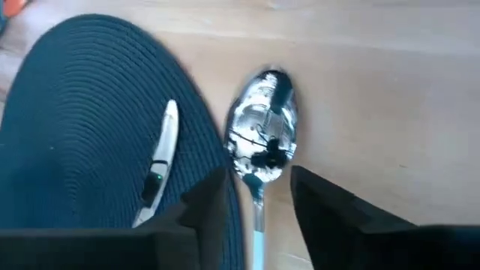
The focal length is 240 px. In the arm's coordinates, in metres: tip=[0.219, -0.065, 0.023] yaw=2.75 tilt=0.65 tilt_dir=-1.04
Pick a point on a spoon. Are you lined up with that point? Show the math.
Spoon: pixel (262, 135)
Going straight down, the gripper lands at: (273, 173)
Error right in the picture ≈ -0.005 m
Error up in the picture ≈ 0.020 m
Picture right, in the arm's axes = (cos(yaw), sin(yaw)) = (cos(2.75), sin(2.75)) = (-0.924, 0.382)
Picture up, in the arm's axes = (-sin(yaw), cos(yaw)) = (-0.382, -0.924)
Move = error right * picture right + error up * picture up = -0.005 * (-0.924, 0.382) + 0.020 * (-0.382, -0.924) = (-0.003, -0.020) m
Goal = tip + move = (0.219, -0.065) + (-0.003, -0.020) = (0.216, -0.085) m
Length of the move = sqrt((-0.003)^2 + (-0.020)^2) = 0.02022 m
Lined up (within 0.02 m)? 0.02022 >= 0.02, so no
